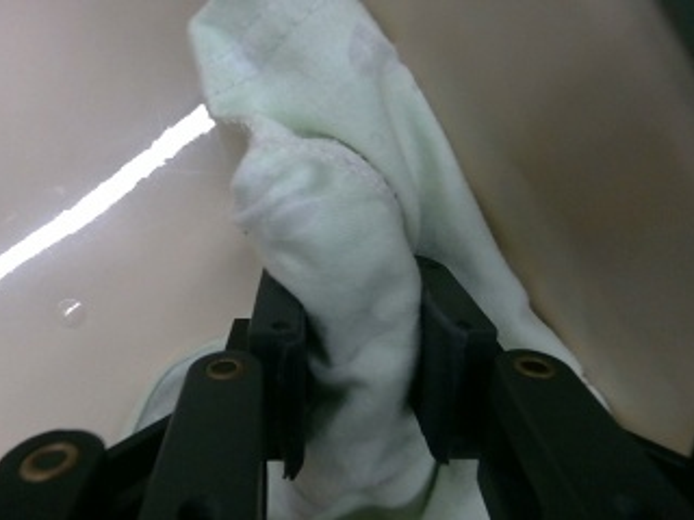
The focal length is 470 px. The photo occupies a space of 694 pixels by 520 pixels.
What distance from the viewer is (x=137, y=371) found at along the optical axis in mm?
135

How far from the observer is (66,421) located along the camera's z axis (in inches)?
5.21

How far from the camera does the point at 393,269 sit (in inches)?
3.50

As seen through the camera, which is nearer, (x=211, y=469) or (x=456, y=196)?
(x=211, y=469)

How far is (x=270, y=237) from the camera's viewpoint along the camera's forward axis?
87mm

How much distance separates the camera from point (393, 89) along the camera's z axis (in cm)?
10.2

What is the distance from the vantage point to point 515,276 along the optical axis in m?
0.120

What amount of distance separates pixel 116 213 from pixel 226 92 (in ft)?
0.200

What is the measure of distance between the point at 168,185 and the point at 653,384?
0.153 m

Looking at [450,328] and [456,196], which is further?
[456,196]

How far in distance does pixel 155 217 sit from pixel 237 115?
0.055 meters

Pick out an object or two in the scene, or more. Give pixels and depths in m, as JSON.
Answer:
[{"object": "pale green cloth", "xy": [341, 250], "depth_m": 0.085}]

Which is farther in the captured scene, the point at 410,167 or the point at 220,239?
the point at 220,239

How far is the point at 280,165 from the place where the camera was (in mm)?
85

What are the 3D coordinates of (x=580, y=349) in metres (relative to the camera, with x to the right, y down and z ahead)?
(0.065, 0.025, 0.137)

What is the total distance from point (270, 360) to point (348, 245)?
2.4 centimetres

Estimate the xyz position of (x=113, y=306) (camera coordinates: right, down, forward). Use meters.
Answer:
(-0.067, 0.013, 0.131)

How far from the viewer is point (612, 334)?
0.464 ft
